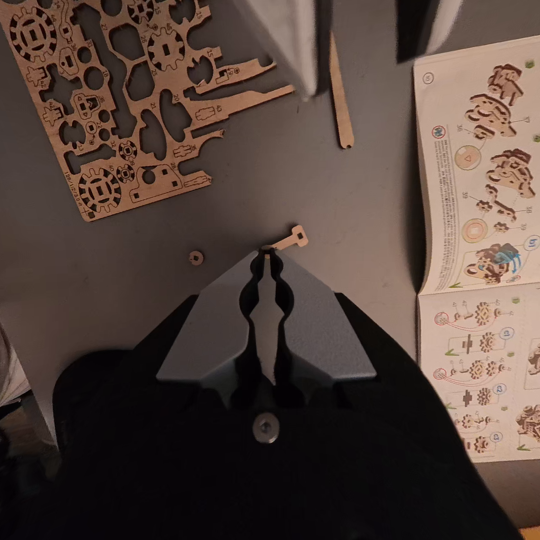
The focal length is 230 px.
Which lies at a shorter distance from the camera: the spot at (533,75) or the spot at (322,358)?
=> the spot at (322,358)
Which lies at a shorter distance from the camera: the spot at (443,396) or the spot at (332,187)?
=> the spot at (332,187)
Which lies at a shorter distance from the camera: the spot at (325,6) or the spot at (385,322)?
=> the spot at (325,6)
